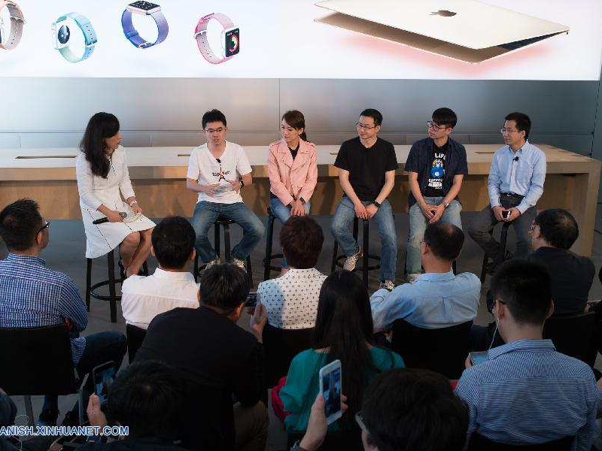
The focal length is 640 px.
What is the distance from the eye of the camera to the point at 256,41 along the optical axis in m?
5.80

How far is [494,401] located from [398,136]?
4759 millimetres

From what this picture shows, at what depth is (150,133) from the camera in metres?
5.91

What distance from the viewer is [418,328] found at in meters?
2.33

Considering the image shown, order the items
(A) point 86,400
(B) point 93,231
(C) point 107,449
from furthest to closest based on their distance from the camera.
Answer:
1. (B) point 93,231
2. (A) point 86,400
3. (C) point 107,449

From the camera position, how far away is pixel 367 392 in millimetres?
1308

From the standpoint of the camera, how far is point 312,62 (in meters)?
5.91

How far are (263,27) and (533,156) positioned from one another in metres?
2.75

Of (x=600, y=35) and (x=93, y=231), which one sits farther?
(x=600, y=35)

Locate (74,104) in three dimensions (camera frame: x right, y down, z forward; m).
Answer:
(-2.03, -1.08, 5.73)

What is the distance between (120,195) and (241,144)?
205cm

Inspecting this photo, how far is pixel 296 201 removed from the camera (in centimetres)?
426

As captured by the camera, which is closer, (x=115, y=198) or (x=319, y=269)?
(x=115, y=198)

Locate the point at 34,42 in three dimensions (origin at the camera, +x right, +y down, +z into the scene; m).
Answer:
(-2.33, -1.61, 5.61)

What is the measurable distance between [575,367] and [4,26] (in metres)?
5.49

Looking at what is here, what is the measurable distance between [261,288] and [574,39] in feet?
16.4

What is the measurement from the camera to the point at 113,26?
563cm

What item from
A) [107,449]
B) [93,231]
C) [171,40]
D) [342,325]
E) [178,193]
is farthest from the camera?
[171,40]

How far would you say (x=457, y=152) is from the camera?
4.36 meters

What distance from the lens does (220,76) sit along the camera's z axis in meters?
5.84

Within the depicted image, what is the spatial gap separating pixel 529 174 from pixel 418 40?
2174mm

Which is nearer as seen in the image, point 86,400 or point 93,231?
point 86,400

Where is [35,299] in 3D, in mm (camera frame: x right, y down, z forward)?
(-983, 275, 2373)
